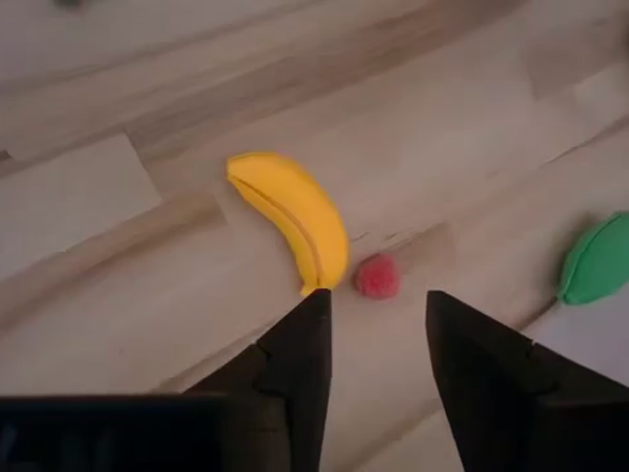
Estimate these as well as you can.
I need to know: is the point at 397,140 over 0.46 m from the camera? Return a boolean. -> False
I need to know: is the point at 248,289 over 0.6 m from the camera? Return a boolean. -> False
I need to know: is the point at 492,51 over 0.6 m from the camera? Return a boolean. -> False
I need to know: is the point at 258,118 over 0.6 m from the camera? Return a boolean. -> False
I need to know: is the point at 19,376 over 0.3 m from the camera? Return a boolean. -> False
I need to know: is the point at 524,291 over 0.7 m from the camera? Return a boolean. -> False
